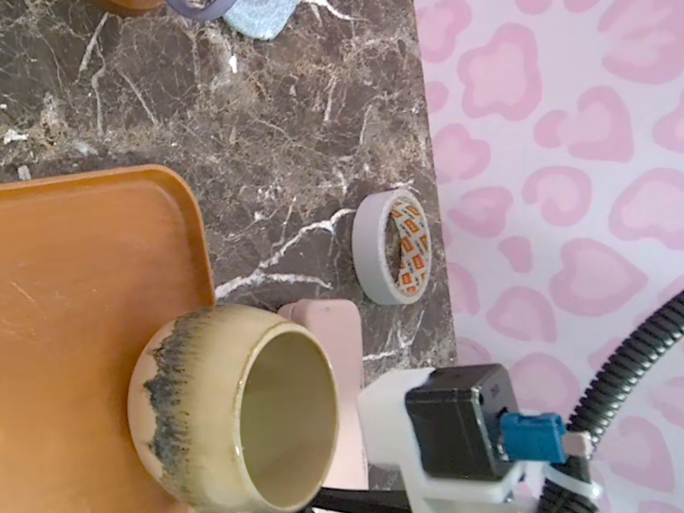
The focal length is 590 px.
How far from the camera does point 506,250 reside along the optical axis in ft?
2.425

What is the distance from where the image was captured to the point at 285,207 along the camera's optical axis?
0.456m

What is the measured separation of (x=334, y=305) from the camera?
44.3cm

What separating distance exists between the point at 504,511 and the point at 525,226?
0.514 m

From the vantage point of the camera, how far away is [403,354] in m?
0.592

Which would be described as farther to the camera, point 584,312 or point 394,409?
point 584,312

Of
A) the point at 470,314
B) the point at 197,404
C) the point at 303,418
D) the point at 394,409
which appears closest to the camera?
the point at 394,409

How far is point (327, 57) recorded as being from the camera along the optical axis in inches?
20.47

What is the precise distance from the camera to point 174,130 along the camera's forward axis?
0.364 metres

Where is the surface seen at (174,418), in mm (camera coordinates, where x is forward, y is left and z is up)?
(263, 76, -71)

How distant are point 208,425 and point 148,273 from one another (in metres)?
0.108

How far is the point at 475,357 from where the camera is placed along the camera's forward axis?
0.772 m

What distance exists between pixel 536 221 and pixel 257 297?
0.392 m

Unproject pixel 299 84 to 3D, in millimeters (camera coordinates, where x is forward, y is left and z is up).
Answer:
(484, 36, 126)

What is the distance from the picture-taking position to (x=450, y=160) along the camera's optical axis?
29.50 inches

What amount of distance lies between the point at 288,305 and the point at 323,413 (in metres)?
0.124

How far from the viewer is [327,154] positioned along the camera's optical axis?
507mm

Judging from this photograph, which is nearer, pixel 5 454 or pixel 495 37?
pixel 5 454

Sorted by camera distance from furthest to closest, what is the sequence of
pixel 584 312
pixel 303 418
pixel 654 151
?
1. pixel 584 312
2. pixel 654 151
3. pixel 303 418

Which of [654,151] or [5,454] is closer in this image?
[5,454]

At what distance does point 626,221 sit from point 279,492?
0.498 m

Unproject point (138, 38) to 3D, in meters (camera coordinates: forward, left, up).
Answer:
(0.343, 0.120, 0.124)

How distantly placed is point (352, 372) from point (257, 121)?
0.185 meters
